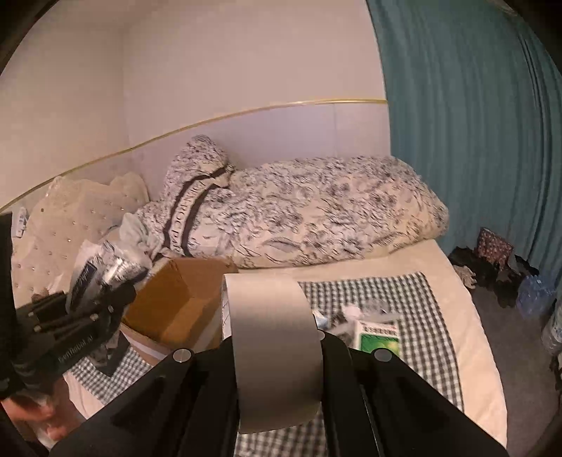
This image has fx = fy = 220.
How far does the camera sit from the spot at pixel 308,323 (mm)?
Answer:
~85 mm
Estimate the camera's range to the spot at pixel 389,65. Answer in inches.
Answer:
~34 in
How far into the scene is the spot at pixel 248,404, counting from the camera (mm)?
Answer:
~62 mm
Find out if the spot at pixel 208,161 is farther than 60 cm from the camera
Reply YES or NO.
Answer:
YES
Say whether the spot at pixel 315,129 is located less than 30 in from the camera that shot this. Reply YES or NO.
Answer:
NO
